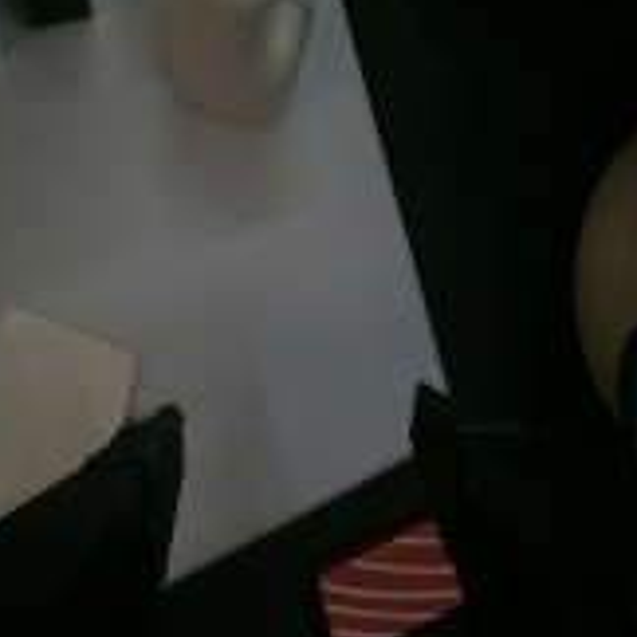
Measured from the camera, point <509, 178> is 247 millimetres away.
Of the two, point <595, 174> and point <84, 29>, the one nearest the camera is point <84, 29>.
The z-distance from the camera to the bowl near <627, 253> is 213 millimetres.
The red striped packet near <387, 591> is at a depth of 211 millimetres.
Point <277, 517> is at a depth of 207 millimetres.
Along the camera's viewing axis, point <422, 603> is 213 millimetres out.
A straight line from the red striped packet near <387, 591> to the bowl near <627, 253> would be 117 millimetres long.
